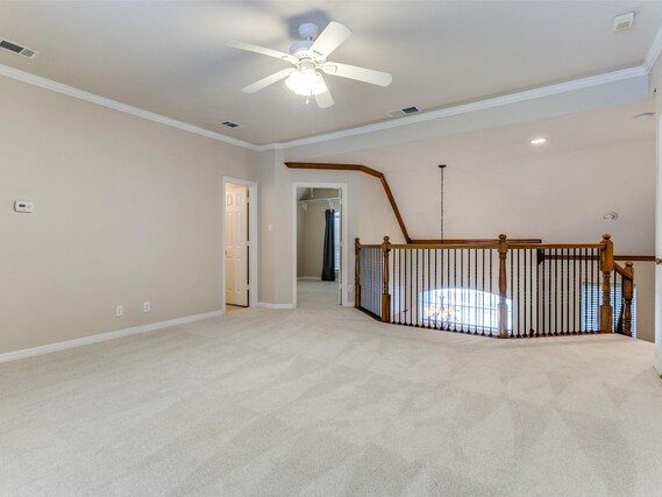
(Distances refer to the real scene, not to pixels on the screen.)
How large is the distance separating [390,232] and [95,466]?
6.12 meters

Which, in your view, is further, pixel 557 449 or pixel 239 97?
pixel 239 97

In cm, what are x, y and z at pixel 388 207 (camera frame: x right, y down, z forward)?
(110, -80, 712)

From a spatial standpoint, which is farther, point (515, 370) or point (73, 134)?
point (73, 134)

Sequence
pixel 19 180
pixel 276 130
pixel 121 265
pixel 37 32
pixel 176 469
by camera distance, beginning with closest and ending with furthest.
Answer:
pixel 176 469, pixel 37 32, pixel 19 180, pixel 121 265, pixel 276 130

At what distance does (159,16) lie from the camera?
8.14 feet

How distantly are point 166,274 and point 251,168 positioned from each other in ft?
7.28

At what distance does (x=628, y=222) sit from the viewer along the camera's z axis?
18.9 feet

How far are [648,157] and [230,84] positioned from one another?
534cm

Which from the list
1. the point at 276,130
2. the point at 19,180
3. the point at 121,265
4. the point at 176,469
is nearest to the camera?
the point at 176,469

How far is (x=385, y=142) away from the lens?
4839 millimetres

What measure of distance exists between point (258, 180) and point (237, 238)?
1.03 metres

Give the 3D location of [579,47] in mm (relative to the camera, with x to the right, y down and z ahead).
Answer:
(2006, -1627, 3001)

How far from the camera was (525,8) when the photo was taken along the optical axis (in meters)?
2.49

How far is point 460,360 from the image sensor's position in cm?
334

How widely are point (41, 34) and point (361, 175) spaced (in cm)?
448

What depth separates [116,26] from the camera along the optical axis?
2.58 m

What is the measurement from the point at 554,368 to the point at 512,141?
2.82 metres

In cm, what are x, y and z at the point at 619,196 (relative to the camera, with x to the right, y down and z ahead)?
(423, -77, 548)

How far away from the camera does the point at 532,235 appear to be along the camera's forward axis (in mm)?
6614

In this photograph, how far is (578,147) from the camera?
4956 millimetres

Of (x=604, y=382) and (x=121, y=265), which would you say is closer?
(x=604, y=382)

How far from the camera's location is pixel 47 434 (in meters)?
1.98
